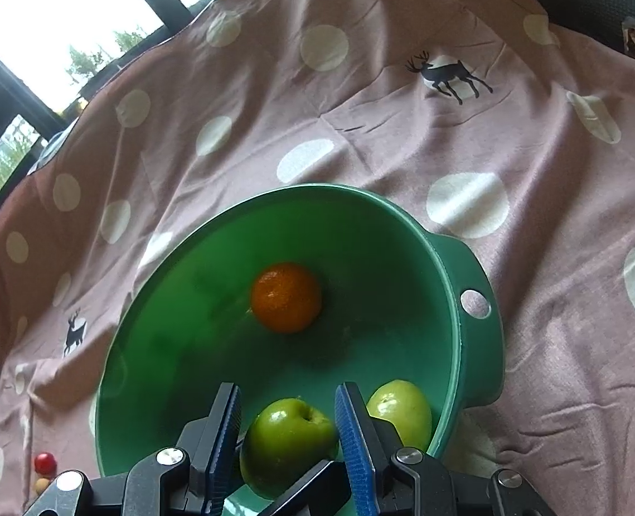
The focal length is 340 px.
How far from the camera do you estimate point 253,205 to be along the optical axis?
0.683ft

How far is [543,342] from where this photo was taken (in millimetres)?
156

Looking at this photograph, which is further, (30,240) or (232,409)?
(30,240)

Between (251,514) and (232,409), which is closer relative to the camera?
(232,409)

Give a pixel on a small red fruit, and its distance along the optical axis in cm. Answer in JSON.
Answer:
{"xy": [45, 462], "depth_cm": 25.0}

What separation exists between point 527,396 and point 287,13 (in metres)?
0.527

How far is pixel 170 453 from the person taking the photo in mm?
69

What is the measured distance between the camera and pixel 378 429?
88 mm

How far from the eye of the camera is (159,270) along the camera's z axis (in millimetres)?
213

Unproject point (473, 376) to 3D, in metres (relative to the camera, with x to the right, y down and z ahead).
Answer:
(0.050, 0.036, 0.096)

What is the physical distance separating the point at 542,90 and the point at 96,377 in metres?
0.586

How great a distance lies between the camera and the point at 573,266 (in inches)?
6.87

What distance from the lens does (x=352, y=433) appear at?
8.7 centimetres

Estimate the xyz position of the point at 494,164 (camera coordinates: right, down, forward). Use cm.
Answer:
(14.6, -8.0, 25.0)

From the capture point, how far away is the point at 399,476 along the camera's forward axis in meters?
0.069

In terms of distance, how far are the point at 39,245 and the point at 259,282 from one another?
595mm

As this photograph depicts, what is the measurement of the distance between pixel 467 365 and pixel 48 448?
46.3 cm

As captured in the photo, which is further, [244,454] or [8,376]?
[8,376]
